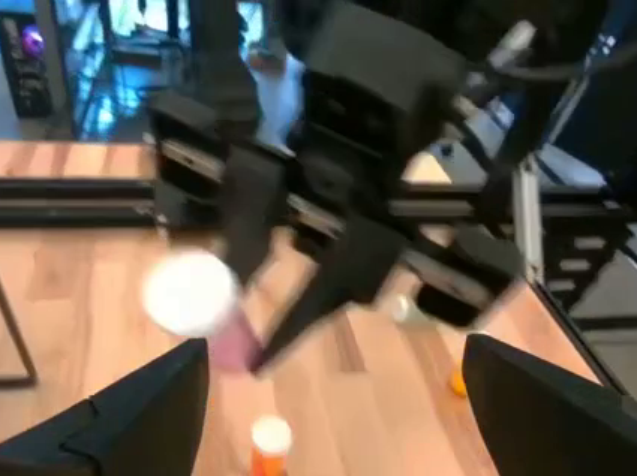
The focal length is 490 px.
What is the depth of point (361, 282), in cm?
20.5
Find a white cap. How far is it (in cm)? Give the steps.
Position in the image: (191, 286)
Edge pixels: (159, 325), (223, 262)
Apparent size = sqrt((223 - 159)^2 + (325 - 262)^2) = 90 px
Real size: about 2.6 cm
Distance from the camera = focal length * real size / apparent size = 490 * 2.6 / 90 = 14.2 cm
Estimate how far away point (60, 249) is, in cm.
50.9
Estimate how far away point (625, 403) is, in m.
0.07
